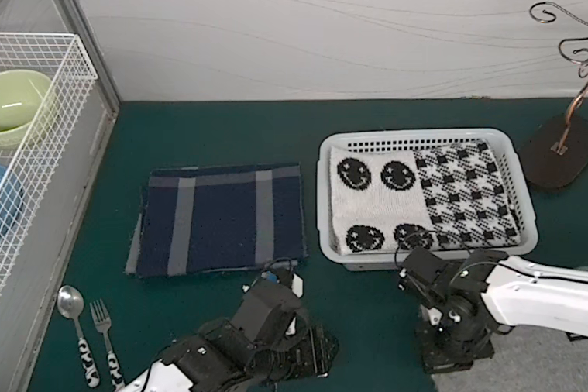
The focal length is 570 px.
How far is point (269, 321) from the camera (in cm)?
63.6
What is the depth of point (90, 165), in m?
1.176
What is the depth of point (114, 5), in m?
1.072
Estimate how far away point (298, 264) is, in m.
0.979
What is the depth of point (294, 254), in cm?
97.2
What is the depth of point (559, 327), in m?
0.566
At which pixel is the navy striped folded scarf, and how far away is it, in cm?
(190, 219), 101.3 cm
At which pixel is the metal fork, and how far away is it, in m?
(101, 318), 0.919 m
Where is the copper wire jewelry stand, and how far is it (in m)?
(559, 152), 1.124 m
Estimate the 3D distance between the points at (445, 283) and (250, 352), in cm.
24.8
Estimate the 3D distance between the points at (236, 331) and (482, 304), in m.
0.278
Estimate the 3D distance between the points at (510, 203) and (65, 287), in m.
0.749
